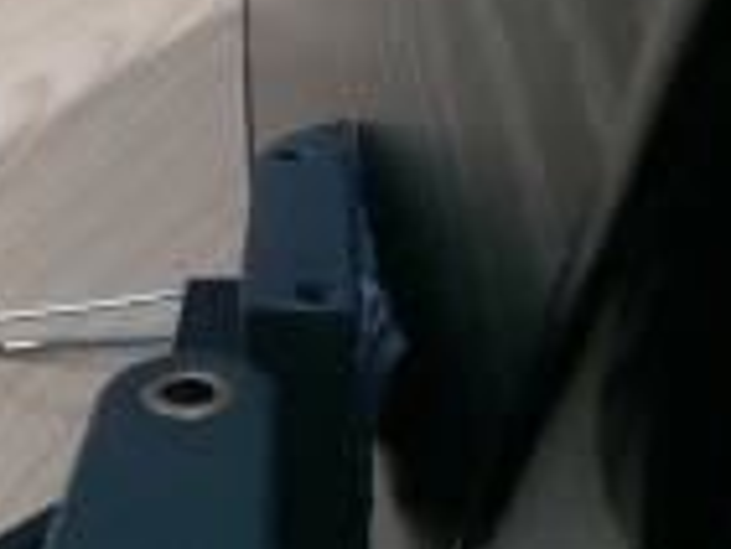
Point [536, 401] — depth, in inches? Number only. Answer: 2.6
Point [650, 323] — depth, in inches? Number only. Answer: 2.3
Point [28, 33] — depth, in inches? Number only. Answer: 13.9
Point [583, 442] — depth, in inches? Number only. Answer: 2.6
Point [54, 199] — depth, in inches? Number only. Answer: 12.6
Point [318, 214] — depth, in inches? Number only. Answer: 4.0
